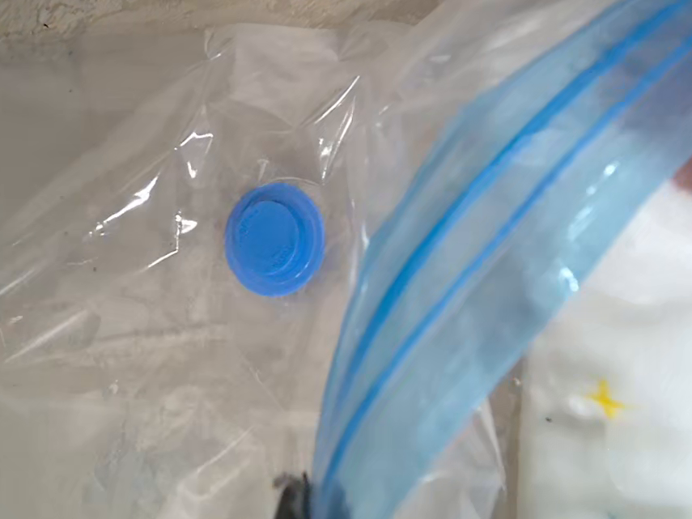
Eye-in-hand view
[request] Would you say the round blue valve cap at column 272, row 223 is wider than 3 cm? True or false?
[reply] true
